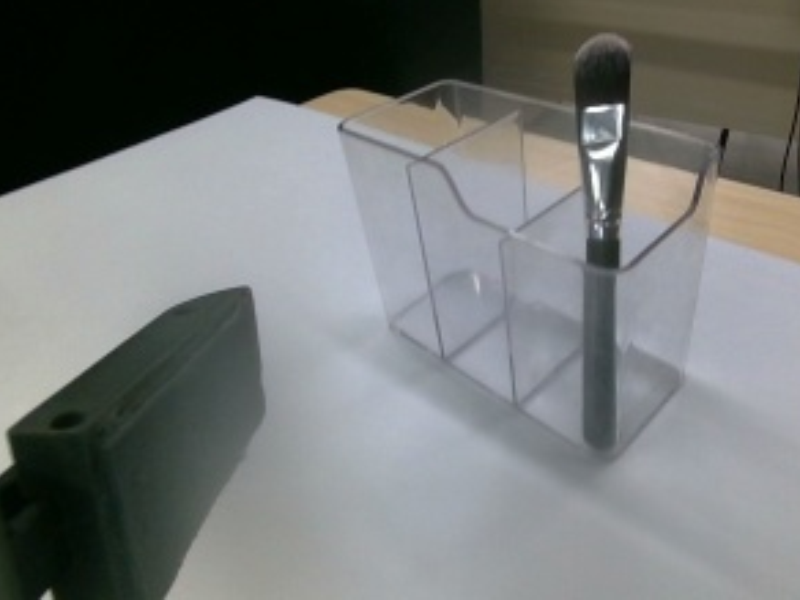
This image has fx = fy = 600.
How wide is the organizer from the gripper's point of view?
=> 13.2 cm
Camera-to-organizer range?
=> 22.0 cm
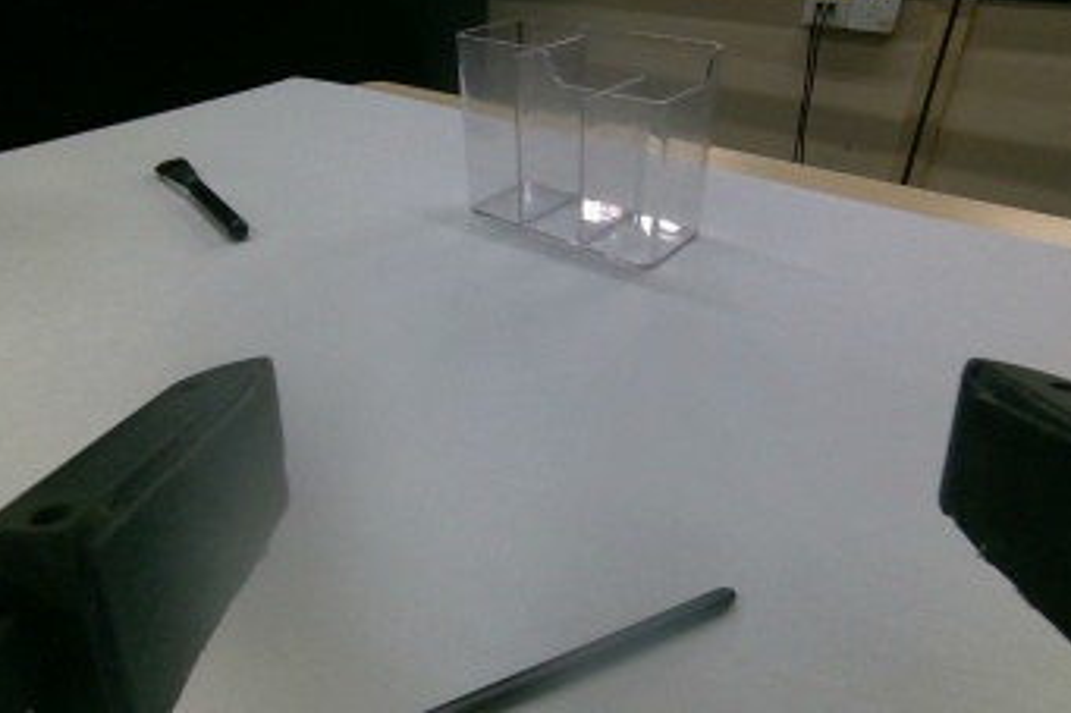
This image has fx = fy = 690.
Camera-to-organizer range?
=> 31.9 cm
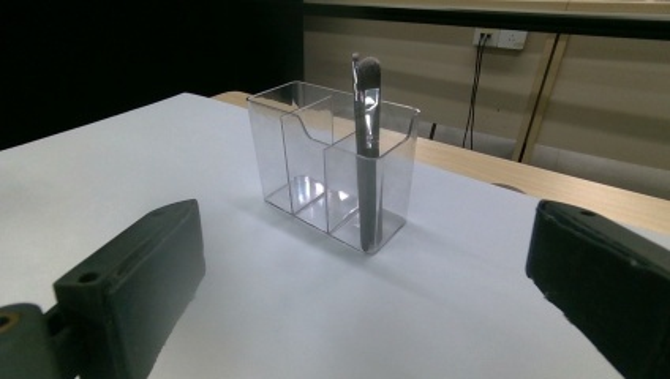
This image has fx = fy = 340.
Camera-to-organizer range?
=> 26.6 cm
